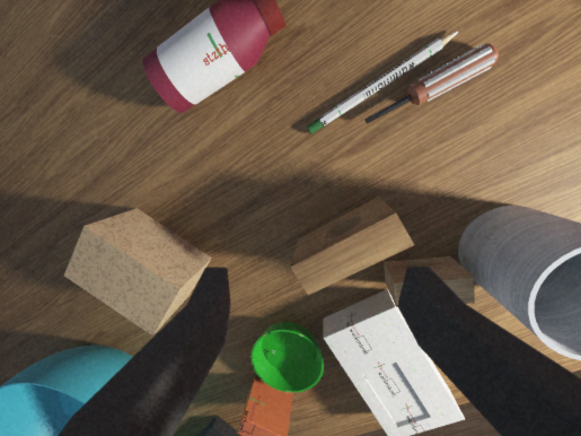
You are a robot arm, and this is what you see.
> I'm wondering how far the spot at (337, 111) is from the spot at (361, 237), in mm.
Approx. 114 mm.
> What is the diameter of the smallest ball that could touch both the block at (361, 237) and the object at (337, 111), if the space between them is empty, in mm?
Approx. 81 mm.
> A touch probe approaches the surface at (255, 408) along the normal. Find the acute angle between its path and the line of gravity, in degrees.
Approx. 90 degrees.
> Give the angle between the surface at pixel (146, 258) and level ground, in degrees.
Approx. 90 degrees.
